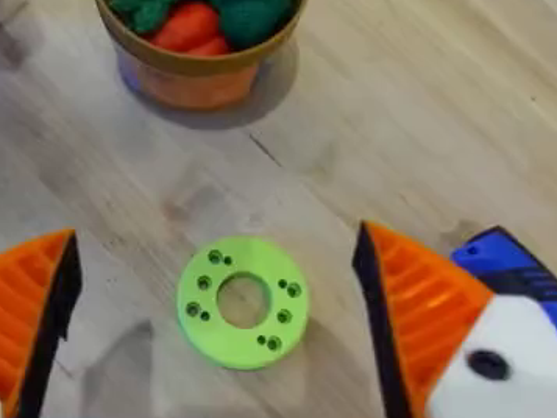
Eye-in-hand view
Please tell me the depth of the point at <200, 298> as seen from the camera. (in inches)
I'd say 15 in.
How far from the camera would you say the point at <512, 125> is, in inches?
19 in, roughly.
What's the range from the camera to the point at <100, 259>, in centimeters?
Roughly 38 cm from the viewpoint.
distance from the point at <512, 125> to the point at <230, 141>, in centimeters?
Around 22 cm, point to point.
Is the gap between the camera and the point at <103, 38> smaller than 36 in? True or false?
true
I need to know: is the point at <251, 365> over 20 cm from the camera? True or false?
true
